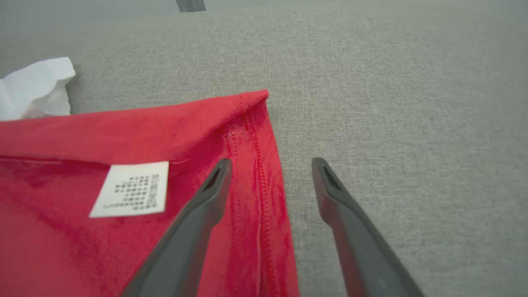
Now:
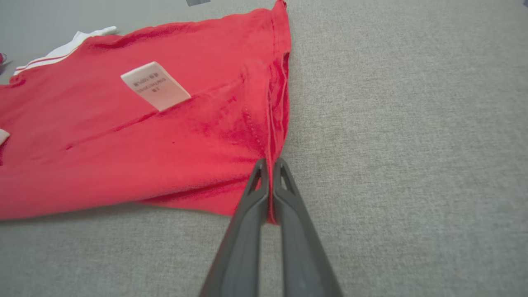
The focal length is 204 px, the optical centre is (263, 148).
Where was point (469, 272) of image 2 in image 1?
out of view
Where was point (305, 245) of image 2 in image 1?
on the gripper
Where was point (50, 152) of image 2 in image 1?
out of view
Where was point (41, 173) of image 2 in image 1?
out of view
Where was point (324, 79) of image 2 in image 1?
[386, 197]
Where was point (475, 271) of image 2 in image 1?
out of view
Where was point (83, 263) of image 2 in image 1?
out of view
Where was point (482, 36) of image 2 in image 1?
out of view
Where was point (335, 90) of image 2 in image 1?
[405, 222]
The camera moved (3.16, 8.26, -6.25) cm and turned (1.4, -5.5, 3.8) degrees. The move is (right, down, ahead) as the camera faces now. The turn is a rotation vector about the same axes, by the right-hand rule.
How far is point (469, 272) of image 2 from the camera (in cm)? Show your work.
Same point in image 1: out of view, so can't triangulate
Depth by eye ≈ 9.5 cm
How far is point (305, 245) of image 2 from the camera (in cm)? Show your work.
Same point in image 1: it moves with the camera, so can't triangulate
Depth by eye ≈ 6.0 cm
